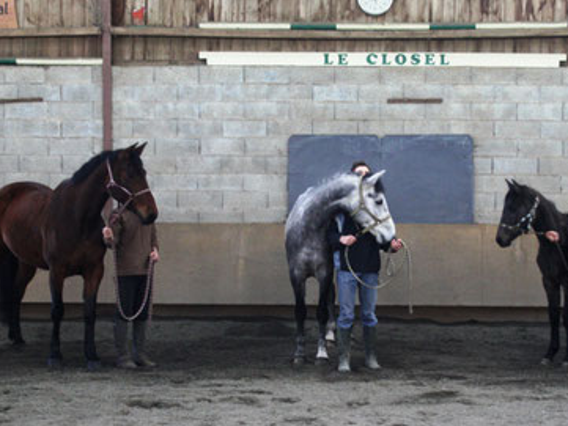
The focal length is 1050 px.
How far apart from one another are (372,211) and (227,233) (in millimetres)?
4049

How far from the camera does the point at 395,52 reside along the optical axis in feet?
40.2

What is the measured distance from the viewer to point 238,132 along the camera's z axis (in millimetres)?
12404

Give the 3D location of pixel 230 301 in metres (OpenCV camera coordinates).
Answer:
(-0.61, 1.02, 12.18)

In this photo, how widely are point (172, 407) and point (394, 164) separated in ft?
18.9

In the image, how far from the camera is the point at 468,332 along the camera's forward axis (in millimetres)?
11452

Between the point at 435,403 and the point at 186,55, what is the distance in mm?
6573

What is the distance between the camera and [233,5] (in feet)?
41.0

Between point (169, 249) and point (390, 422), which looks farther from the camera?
point (169, 249)

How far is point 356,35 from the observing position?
40.1 ft

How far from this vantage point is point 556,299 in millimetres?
9147

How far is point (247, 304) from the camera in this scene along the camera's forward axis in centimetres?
1218

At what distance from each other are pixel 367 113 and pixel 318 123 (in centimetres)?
58

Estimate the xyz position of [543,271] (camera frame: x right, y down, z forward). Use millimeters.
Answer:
(2292, 514, 9135)

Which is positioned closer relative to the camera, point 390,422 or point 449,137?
point 390,422

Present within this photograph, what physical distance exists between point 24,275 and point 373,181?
400 centimetres

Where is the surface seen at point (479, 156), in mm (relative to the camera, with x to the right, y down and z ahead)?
(2269, -660, 12096)

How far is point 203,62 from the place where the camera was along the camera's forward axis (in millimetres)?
12474

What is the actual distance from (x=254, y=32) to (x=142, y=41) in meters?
1.33

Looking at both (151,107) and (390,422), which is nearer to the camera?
(390,422)

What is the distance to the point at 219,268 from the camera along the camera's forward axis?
1218 centimetres
